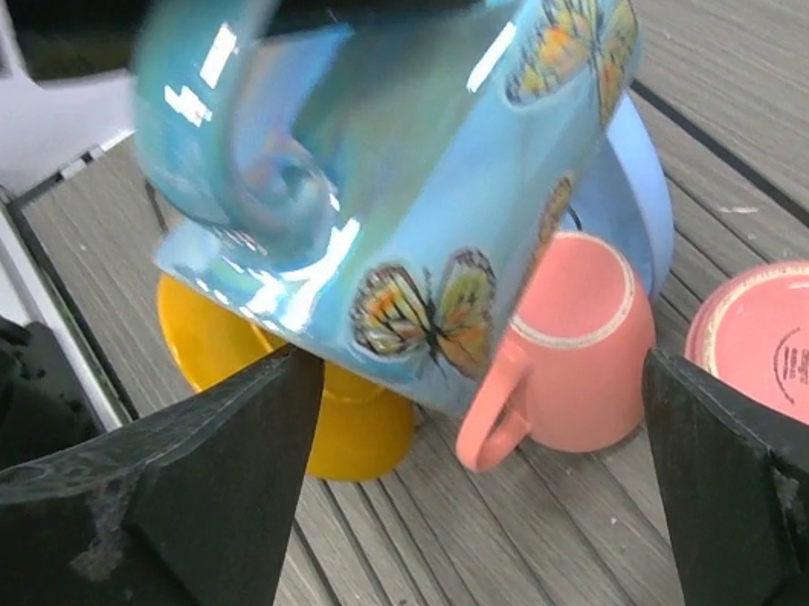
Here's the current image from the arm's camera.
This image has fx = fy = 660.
> For moving the salmon mug at pixel (560, 399) to the blue mug at pixel (367, 153), state the direction in the image: up or down.
[A] up
[B] down
A
> choose one, left or right: which side of the salmon mug at pixel (560, 399) is the blue mug at pixel (367, 153) on in the picture?
[A] left
[B] right
A
> Is the salmon mug at pixel (560, 399) a place that the blue mug at pixel (367, 153) reaches by moving closer to the camera or farther from the camera?
[A] closer
[B] farther
B
